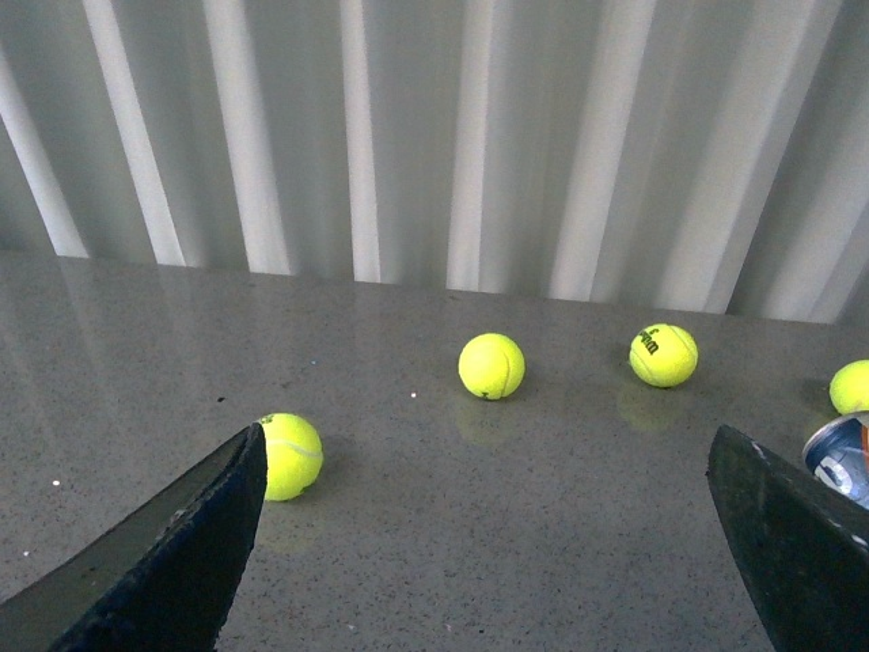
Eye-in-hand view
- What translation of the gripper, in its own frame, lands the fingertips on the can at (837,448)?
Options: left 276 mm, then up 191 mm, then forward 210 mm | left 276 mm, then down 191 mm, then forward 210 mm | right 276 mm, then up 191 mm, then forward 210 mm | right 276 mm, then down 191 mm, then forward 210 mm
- right 276 mm, then down 191 mm, then forward 210 mm
